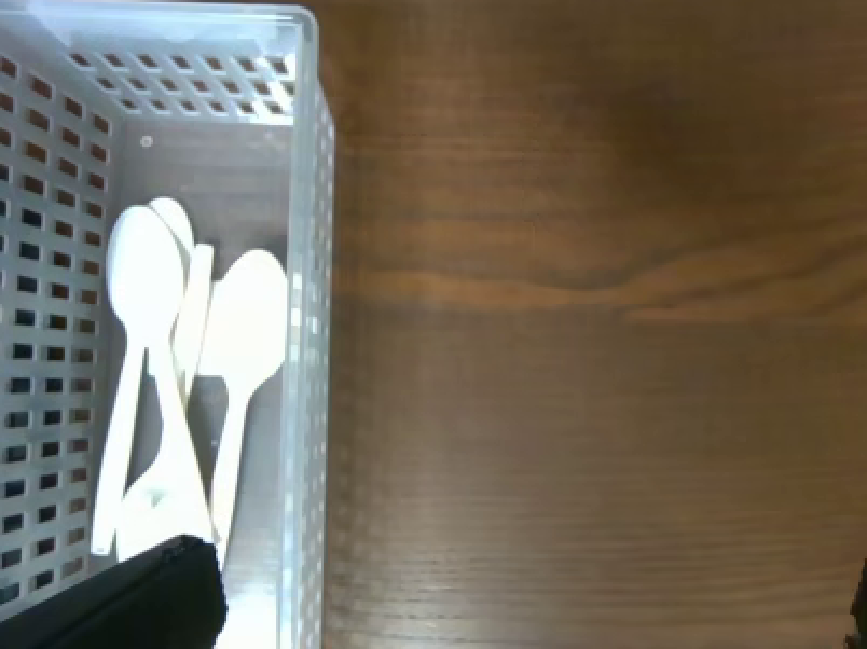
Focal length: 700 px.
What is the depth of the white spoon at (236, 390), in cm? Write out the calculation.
Actual size ≈ 13.3 cm
Opposite edges: (213, 529), (260, 251)
Size in pixels = sqrt((260 - 213)^2 + (529 - 251)^2) = 282 px
Depth = focal length * actual size / size in pixels = 700 * 13.3 / 282 = 33.0 cm
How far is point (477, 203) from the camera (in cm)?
35.0
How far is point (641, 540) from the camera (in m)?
0.346
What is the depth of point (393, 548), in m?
0.338
